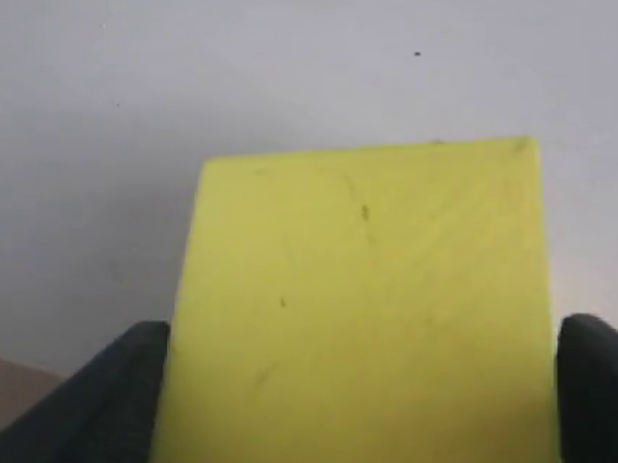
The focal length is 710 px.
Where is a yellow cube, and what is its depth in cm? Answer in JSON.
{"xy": [360, 378], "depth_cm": 9.3}
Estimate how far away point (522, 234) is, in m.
0.097
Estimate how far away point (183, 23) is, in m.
0.245
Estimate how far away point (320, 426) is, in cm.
9.1
